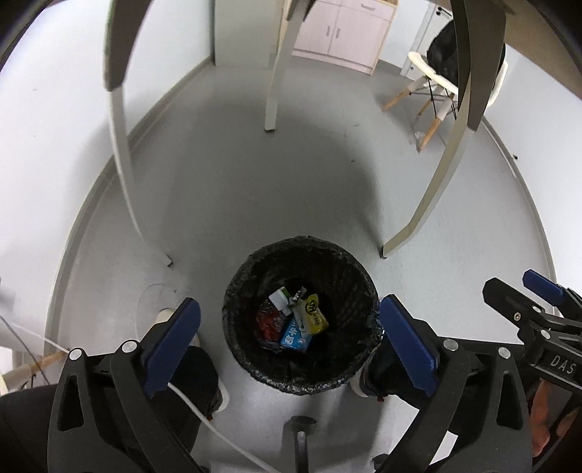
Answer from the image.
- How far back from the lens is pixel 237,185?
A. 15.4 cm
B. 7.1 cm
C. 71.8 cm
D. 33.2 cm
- C
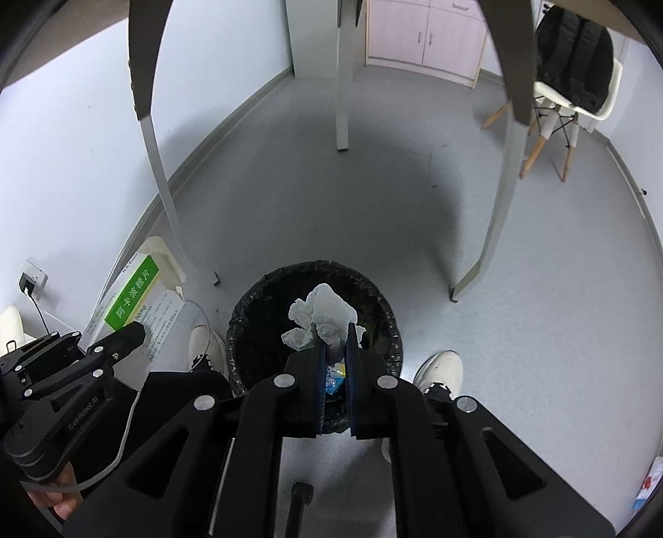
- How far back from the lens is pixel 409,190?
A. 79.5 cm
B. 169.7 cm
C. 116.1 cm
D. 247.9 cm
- A
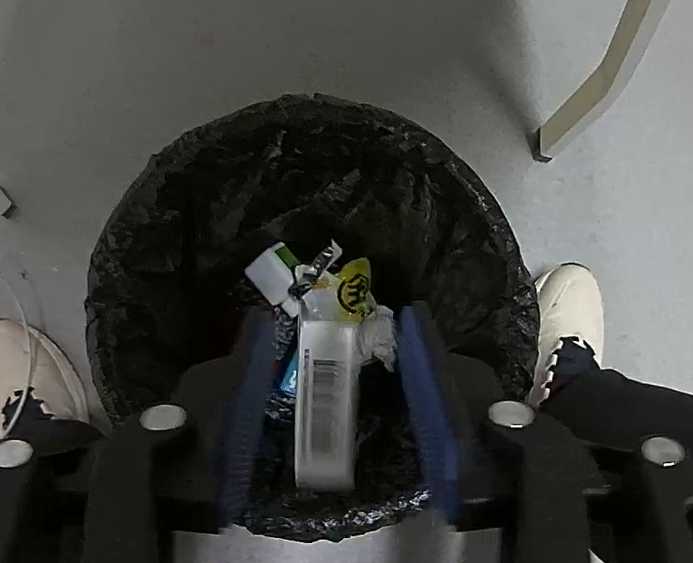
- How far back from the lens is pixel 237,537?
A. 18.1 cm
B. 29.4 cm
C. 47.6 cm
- C
